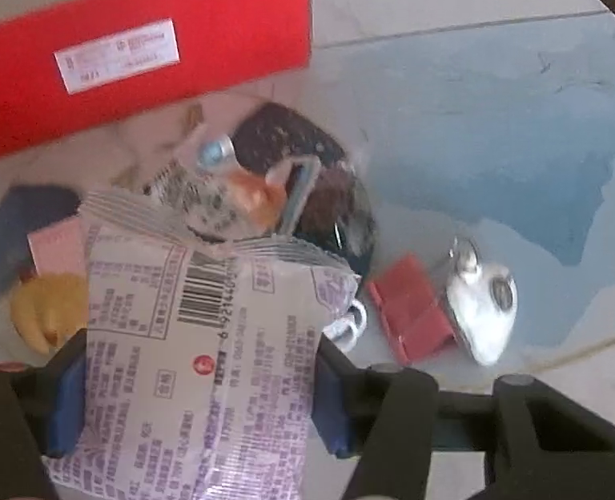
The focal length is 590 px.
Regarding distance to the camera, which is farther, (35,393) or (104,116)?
(104,116)

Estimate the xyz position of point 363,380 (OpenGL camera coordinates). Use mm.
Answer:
(10, -23, -106)

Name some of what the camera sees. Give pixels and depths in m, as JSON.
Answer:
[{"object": "pink card", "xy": [53, 250], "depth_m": 0.333}, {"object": "barcode", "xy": [202, 291], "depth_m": 0.129}, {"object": "dark packet", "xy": [339, 207], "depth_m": 0.318}, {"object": "red binder clip", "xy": [412, 316], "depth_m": 0.299}, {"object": "round marble-patterned table", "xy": [496, 16], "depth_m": 0.483}, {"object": "yellow plush toy", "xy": [48, 316], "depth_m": 0.265}]

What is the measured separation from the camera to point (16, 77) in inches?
13.43

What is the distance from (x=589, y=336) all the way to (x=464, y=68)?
231 millimetres

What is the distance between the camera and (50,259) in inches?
12.97

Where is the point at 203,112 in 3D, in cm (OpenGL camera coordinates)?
(-7.3, 9.8, -41.2)

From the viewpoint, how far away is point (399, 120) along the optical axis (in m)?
0.407

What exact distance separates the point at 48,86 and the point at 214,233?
155 mm

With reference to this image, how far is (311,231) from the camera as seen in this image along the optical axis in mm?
317

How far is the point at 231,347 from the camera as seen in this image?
126 mm

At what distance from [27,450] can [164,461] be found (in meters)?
0.054

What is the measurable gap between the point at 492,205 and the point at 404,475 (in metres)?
0.316

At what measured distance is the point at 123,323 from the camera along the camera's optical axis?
0.122m

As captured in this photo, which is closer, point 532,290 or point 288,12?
point 532,290

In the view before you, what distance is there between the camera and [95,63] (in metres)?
0.361

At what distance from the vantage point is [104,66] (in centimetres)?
36.5

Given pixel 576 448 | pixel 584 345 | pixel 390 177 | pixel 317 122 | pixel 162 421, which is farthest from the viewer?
pixel 317 122
